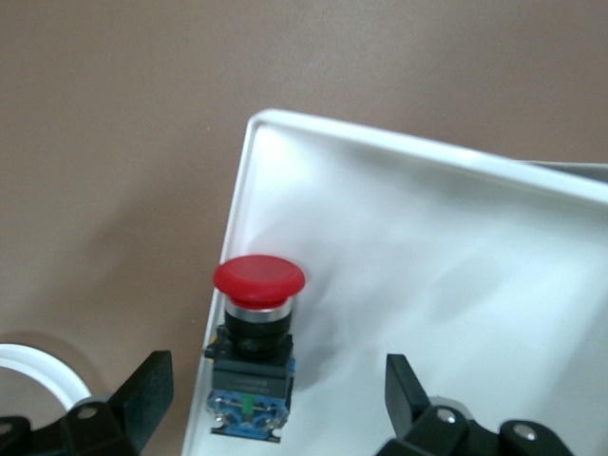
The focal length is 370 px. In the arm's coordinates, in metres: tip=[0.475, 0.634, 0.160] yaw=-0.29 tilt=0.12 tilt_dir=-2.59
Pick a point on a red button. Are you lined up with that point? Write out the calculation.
Red button: pixel (253, 353)
Spot straight below the gripper: (288, 336)
Offset right in the image ~ -0.017 m
Offset up in the image ~ -0.004 m
Image right, in the arm's axes = (cos(yaw), sin(yaw)) = (cos(-0.29), sin(-0.29)) = (0.958, -0.286)
Image up, in the arm's axes = (-sin(yaw), cos(yaw)) = (0.286, 0.958)
Move = offset right * image right + offset up * image up = -0.017 * (0.958, -0.286) + (-0.004) * (0.286, 0.958) = (-0.017, 0.001) m
Goal = tip + move = (0.475, 0.634) + (-0.017, 0.001) = (0.458, 0.635) m
Length of the move = sqrt((-0.017)**2 + 0.001**2) = 0.017 m
Lined up (within 0.02 m)? 0.017 < 0.02, so yes
